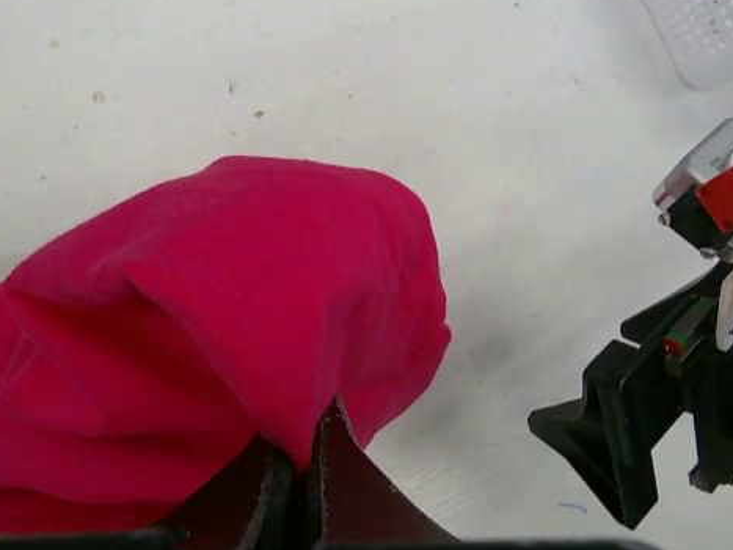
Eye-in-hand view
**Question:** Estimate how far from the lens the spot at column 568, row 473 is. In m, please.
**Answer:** 0.453

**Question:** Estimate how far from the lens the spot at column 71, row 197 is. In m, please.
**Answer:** 0.392

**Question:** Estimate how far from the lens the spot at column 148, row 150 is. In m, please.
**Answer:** 0.413

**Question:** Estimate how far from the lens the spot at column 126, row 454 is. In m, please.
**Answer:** 0.142

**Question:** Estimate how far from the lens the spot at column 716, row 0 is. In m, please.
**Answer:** 0.483

